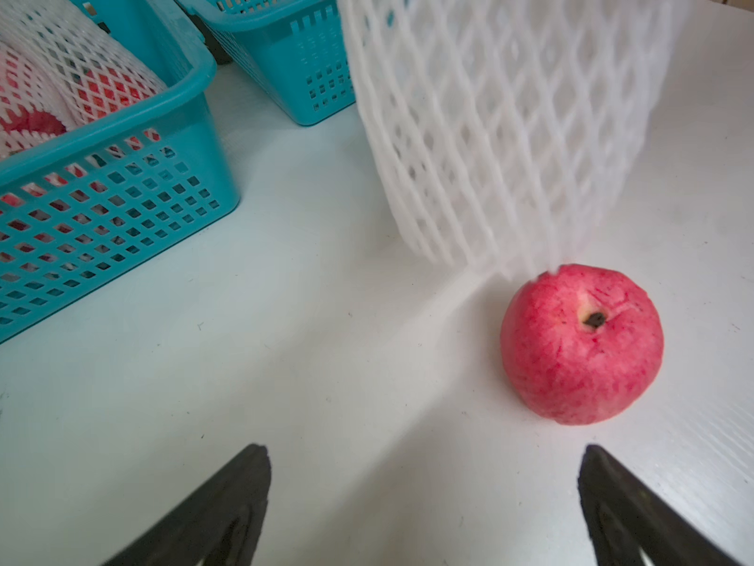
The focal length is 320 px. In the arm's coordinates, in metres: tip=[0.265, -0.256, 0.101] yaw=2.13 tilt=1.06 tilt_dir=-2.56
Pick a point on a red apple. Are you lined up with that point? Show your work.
Red apple: pixel (581, 327)
Where the gripper would land if lowered vertically: (431, 480)
Error right in the picture: about 0.069 m
Error up in the picture: about 0.051 m
Picture right, in the arm's axes = (cos(yaw), sin(yaw)) = (cos(2.13), sin(2.13)) = (-0.531, 0.848)
Picture up, in the arm's axes = (-sin(yaw), cos(yaw)) = (-0.848, -0.531)
Move = error right * picture right + error up * picture up = 0.069 * (-0.531, 0.848) + 0.051 * (-0.848, -0.531) = (-0.080, 0.031) m
New position = tip + move = (0.265, -0.256) + (-0.080, 0.031) = (0.185, -0.225) m
Length of the move = sqrt((-0.080)^2 + 0.031^2) = 0.086 m
Lined up (within 0.02 m)? 0.086 >= 0.02, so no
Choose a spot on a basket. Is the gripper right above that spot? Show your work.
Basket: pixel (100, 197)
Where the gripper would land if lowered vertically: (431, 480)
Error right in the picture: about -0.201 m
Error up in the picture: about 0.137 m
Picture right, in the arm's axes = (cos(yaw), sin(yaw)) = (cos(2.13), sin(2.13)) = (-0.531, 0.848)
Picture up, in the arm's axes = (-sin(yaw), cos(yaw)) = (-0.848, -0.531)
Move = error right * picture right + error up * picture up = -0.201 * (-0.531, 0.848) + 0.137 * (-0.848, -0.531) = (-0.009, -0.243) m
New position = tip + move = (0.265, -0.256) + (-0.009, -0.243) = (0.256, -0.499) m
Length of the move = sqrt((-0.009)^2 + (-0.243)^2) = 0.243 m
Lined up (within 0.02 m)? 0.243 >= 0.02, so no
